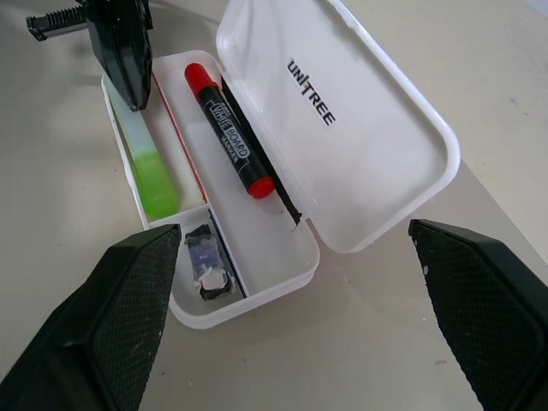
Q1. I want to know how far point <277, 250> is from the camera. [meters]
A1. That's 0.198 m.

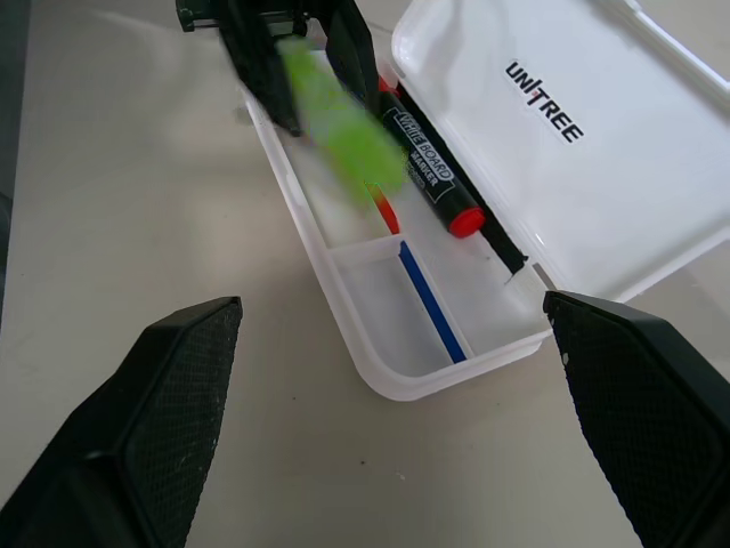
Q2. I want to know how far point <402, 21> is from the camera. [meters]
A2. That's 0.257 m.

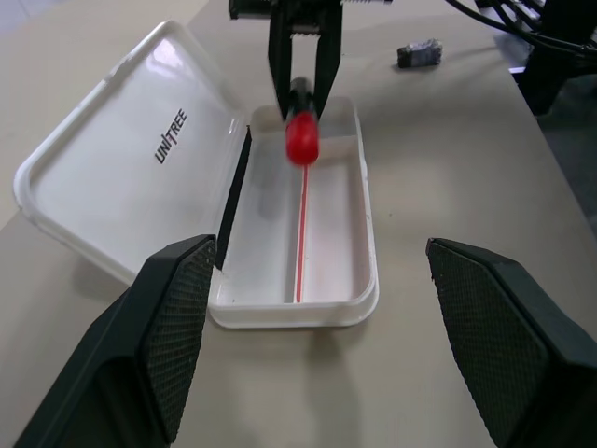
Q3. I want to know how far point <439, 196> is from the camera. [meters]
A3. That's 0.225 m.

